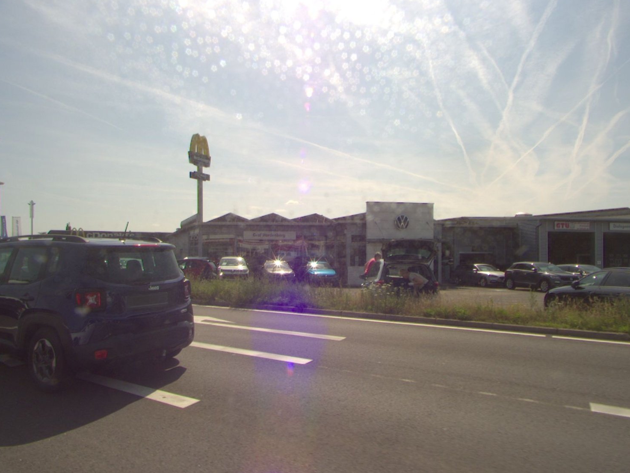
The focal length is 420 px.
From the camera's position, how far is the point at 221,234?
27889mm

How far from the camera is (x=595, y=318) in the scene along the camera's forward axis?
7509 millimetres

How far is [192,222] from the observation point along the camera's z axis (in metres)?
32.1

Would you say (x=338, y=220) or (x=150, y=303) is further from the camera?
(x=338, y=220)

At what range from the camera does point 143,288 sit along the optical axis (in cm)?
438

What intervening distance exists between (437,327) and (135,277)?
5.63m

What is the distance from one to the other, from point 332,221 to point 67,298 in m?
26.1

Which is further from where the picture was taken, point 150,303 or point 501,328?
point 501,328

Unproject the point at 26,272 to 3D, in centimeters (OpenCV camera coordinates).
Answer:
(-336, 40, 471)

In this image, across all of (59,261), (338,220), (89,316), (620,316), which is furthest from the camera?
(338,220)

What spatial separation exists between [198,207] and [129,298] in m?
41.0

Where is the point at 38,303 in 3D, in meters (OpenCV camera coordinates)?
(-2.93, 0.69, 4.29)

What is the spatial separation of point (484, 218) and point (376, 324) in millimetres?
30041

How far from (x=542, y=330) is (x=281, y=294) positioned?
18.6 feet

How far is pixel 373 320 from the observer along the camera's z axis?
340 inches

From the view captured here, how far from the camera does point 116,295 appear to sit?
414 centimetres

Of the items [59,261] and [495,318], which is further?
[495,318]

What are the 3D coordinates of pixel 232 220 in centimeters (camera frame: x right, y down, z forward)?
(-601, -111, 3001)

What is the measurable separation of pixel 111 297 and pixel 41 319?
746 mm

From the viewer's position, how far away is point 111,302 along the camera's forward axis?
13.9 feet

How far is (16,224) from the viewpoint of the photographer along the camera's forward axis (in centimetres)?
6852

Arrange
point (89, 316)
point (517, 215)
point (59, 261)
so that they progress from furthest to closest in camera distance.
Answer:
point (517, 215) → point (59, 261) → point (89, 316)

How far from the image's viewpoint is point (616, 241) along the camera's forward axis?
34.6m
